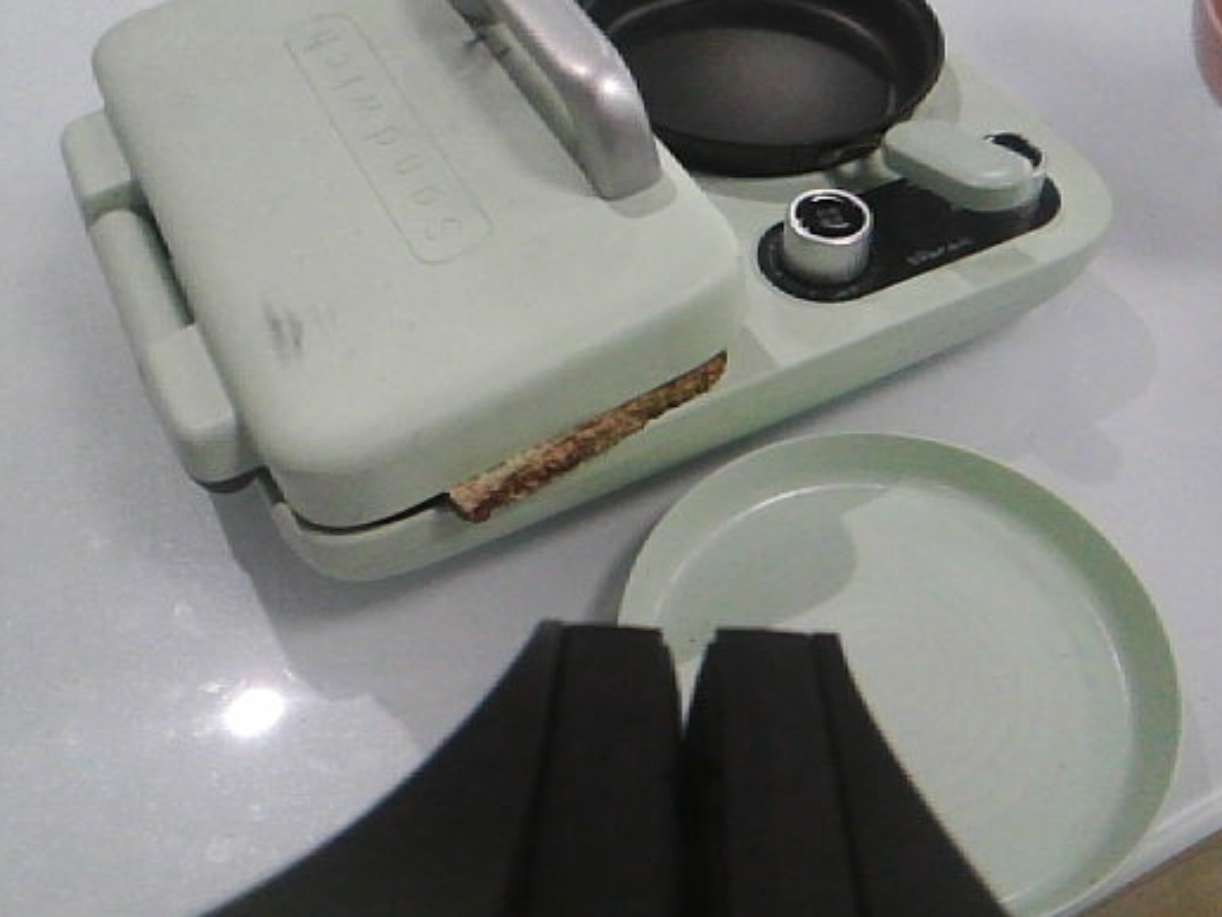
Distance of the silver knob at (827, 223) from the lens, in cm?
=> ~42.8 cm
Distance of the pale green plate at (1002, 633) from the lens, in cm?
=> ~40.6 cm
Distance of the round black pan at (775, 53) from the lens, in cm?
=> ~54.3 cm
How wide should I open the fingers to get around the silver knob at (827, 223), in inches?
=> ~1.2 in
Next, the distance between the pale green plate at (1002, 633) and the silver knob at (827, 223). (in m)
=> ~0.160 m
